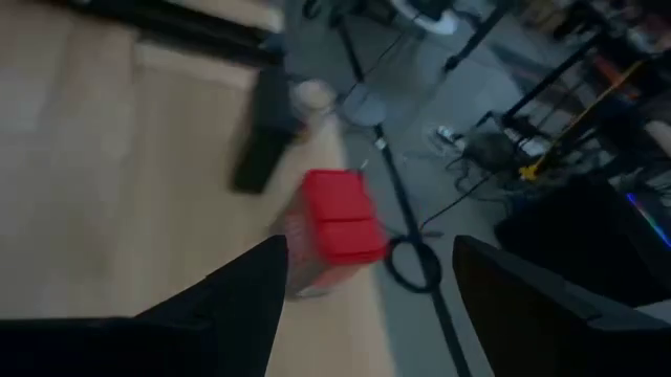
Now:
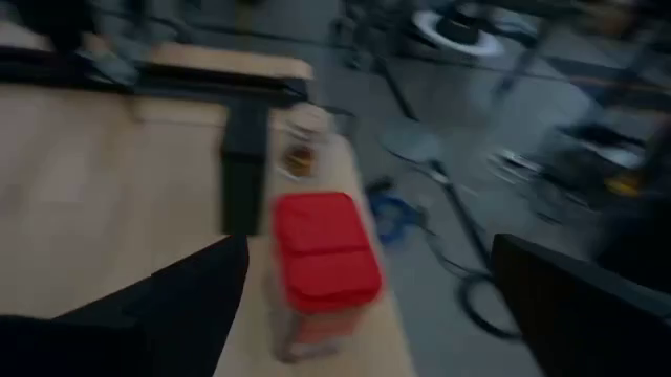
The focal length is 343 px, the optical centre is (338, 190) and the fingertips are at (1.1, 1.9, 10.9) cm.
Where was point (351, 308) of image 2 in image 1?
[358, 264]
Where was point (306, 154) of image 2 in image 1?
[303, 127]
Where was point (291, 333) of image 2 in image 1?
[307, 279]
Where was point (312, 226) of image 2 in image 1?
[333, 199]
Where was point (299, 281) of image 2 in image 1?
[326, 241]
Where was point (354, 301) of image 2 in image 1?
[362, 259]
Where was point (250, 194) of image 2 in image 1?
[269, 161]
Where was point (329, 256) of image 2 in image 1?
[346, 224]
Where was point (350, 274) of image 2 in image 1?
[361, 240]
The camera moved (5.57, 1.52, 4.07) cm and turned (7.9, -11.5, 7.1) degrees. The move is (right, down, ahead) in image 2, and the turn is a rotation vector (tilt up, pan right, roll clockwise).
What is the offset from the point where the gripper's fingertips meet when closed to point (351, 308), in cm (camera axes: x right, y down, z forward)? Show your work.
Same point in image 1: (358, 264)
Lens distortion: small
Without the rotation = (358, 264) rotated by (-7.9, 11.5, -7.1) degrees = (444, 311)
Shift in x = 444 - 351 = 93 px
Pixels from centre = 444 - 338 = 106 px
Depth = (focal length * move right - pixels from centre * move ahead) / shift = (343 * 5.57 - 106 * 4.07) / 93 = (1910.51 - 431.42) / 93 = 1479.09 / 93 = 15.9 cm
Right of the camera = (x - centre x) * depth / focal length = (351 - 338) * 15.9 / 343 = 0.6 cm
Down from the camera = (y - centre y) * depth / focal length = (308 - 190) * 15.9 / 343 = 5.5 cm
Offset = (right, down, depth) - fingertips = (0.6, 5.5, 15.9) - (1.1, 1.9, 10.9) = (-0.5, 3.6, 5.0) cm
Would the fingertips close on that exact spot? no
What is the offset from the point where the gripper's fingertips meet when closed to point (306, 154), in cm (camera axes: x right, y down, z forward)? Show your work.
Same point in image 1: (303, 127)
Lens distortion: small
Without the rotation = (303, 127) rotated by (-7.9, 11.5, -7.1) degrees = (368, 176)
Shift in x = 368 - 306 = 62 px
Pixels from centre = 368 - 338 = 30 px
Depth = (focal length * move right - pixels from centre * move ahead) / shift = (343 * 5.57 - 30 * 4.07) / 62 = (1910.51 - 122.1) / 62 = 1788.41 / 62 = 28.8 cm
Right of the camera = (x - centre x) * depth / focal length = (306 - 338) * 28.8 / 343 = -2.7 cm
Down from the camera = (y - centre y) * depth / focal length = (154 - 190) * 28.8 / 343 = -3.0 cm
Offset = (right, down, depth) - fingertips = (-2.7, -3.0, 28.8) - (1.1, 1.9, 10.9) = (-3.8, -4.9, 17.9) cm
Would the fingertips close on that exact spot? no
